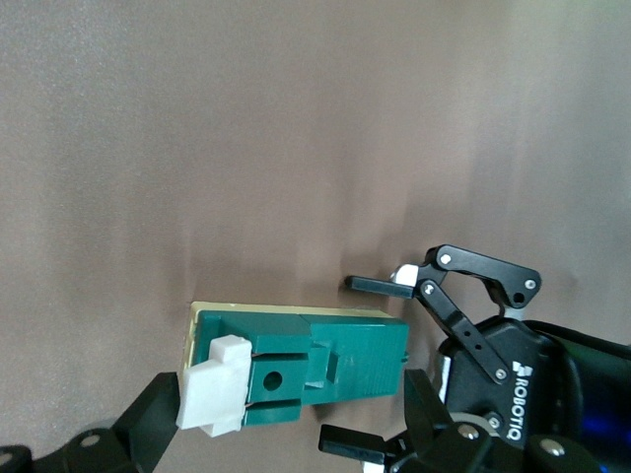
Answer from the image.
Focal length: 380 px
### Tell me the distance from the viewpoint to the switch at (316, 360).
About 0.194 m.

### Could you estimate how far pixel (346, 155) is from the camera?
About 0.226 m.

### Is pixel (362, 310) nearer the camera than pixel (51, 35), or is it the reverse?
Pixel (51, 35).

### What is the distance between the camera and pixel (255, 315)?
About 0.189 m.

